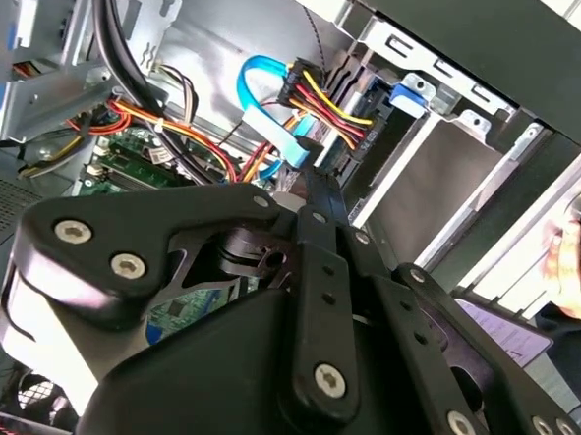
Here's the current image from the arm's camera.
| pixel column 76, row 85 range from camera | 253 millimetres |
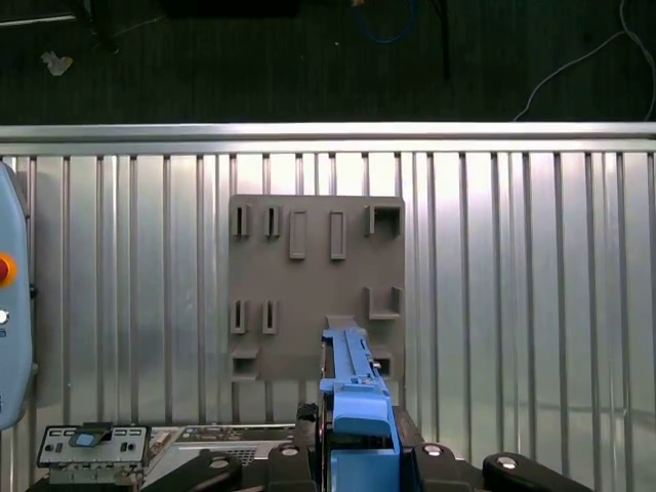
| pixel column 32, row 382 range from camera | 472 millimetres |
